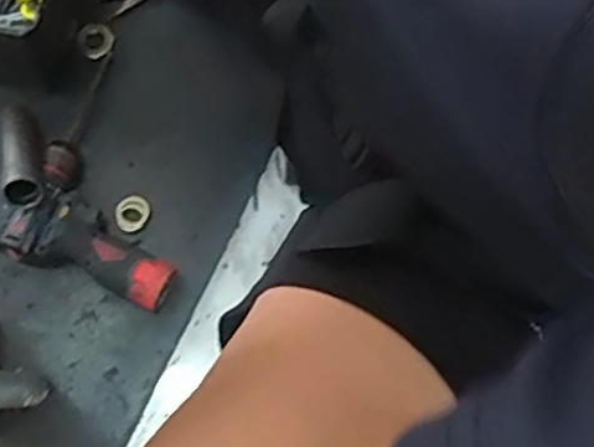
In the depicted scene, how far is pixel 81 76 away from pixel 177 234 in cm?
23.3

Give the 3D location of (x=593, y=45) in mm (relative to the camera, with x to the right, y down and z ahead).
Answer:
(64, -39, 165)

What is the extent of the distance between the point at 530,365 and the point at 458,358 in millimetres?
195

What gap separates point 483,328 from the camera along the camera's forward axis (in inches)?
13.19

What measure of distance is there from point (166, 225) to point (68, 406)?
0.732ft

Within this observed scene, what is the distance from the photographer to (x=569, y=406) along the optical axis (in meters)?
0.143

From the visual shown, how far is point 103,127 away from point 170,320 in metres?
0.241

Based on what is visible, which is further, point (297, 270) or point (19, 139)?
point (19, 139)

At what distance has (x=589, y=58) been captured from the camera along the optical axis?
166 mm

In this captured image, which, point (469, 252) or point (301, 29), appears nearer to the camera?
point (469, 252)

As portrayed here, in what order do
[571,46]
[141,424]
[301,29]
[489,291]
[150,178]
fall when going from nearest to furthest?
[571,46] → [489,291] → [301,29] → [141,424] → [150,178]

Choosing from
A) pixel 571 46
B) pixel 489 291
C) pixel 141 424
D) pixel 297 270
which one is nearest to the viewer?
pixel 571 46

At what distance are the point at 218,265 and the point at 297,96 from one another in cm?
43.4

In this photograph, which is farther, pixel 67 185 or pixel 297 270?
pixel 67 185

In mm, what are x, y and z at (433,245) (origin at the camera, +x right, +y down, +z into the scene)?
(64, 10, 357)

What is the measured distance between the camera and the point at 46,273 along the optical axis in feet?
2.712

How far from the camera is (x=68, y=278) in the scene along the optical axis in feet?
2.717

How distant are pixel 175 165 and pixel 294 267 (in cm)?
45.2

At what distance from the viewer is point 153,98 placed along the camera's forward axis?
88.2 centimetres

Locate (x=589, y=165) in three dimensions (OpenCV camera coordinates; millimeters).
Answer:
(67, -13, 175)

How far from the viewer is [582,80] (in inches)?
6.65

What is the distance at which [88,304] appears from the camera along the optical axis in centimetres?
81.7

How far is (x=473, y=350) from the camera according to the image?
341 millimetres
